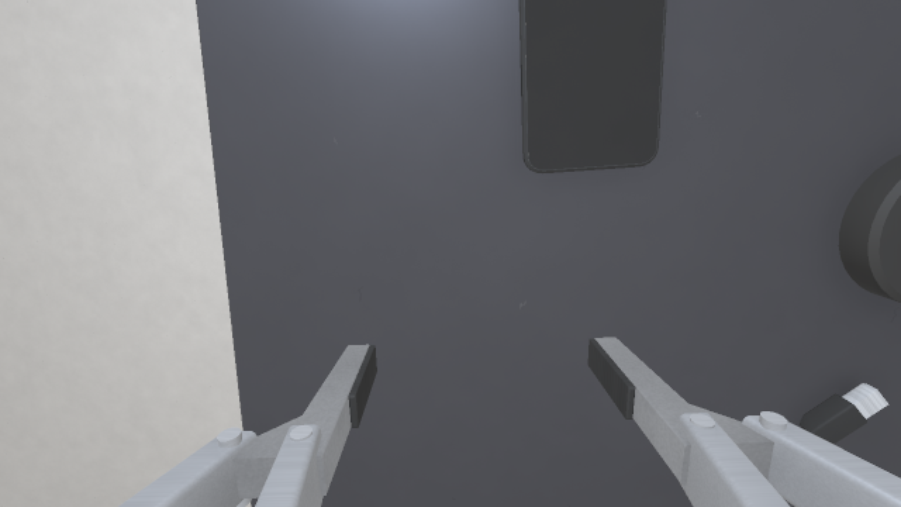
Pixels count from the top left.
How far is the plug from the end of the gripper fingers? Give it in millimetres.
265 mm in a straight line.
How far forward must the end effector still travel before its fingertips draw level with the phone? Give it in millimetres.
About 99 mm.
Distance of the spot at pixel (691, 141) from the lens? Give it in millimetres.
The spot at pixel (691, 141) sits about 219 mm away.
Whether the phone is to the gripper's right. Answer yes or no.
Yes.
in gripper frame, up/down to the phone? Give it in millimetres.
Around 102 mm up, I think.
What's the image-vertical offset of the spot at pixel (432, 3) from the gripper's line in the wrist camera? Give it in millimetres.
I'd say 143 mm up.
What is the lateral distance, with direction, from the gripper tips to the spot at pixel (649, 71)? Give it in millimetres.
93 mm to the right, approximately.
